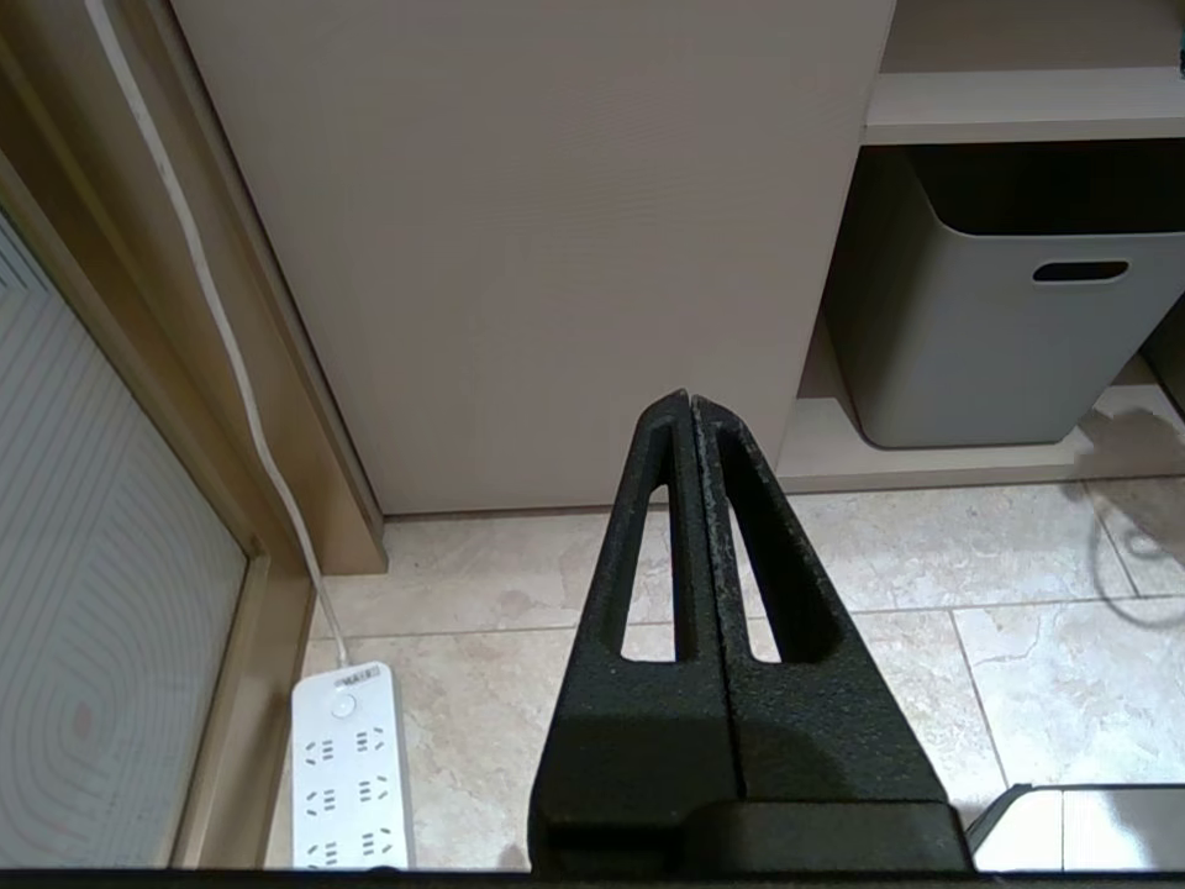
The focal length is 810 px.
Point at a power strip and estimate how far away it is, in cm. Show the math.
Position in the image: (348, 745)
Edges: (293, 766), (403, 764)
Apparent size = sqrt((403 - 293)^2 + (766 - 764)^2) = 110 px
Actual size ≈ 9.4 cm
Distance from the camera = focal length * actual size / apparent size = 810 * 9.4 / 110 = 69.2 cm
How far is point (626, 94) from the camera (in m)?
0.482
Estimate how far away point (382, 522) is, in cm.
82.6
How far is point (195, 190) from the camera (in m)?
0.464
